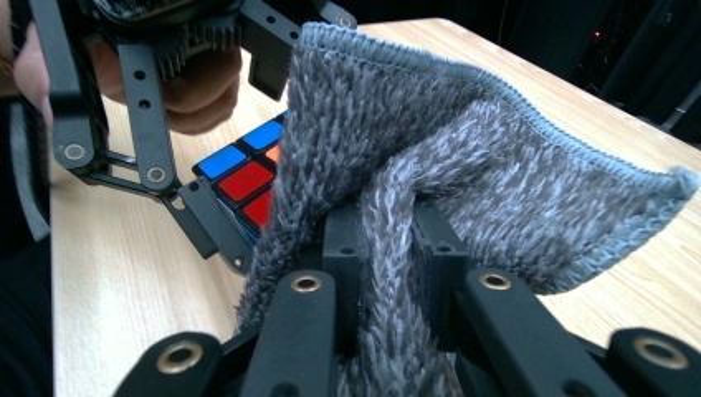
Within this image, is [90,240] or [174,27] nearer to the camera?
[174,27]

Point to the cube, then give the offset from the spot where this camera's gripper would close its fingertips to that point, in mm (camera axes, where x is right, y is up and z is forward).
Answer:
(242, 171), offset (-46, 16, 10)

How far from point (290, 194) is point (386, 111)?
0.094 ft

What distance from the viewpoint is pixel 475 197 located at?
90 millimetres

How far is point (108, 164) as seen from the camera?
4.47 inches

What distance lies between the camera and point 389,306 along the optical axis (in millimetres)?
75

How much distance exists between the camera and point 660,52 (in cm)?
132.8

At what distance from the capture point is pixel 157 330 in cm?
19.6

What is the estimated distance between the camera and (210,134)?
12.83 inches

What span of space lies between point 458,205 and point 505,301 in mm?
33

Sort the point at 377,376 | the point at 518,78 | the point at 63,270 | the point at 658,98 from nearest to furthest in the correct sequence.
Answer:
the point at 377,376, the point at 63,270, the point at 518,78, the point at 658,98

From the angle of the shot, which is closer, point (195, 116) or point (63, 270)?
point (195, 116)

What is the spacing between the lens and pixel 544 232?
8.5cm

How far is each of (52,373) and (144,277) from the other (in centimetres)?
8.0

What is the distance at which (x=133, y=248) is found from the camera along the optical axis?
9.10 inches

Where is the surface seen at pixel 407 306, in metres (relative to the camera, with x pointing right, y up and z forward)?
(0.012, -0.023, 0.075)

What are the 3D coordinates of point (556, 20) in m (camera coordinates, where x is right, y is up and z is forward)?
(0.738, 0.634, 1.274)

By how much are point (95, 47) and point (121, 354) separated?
0.492ft
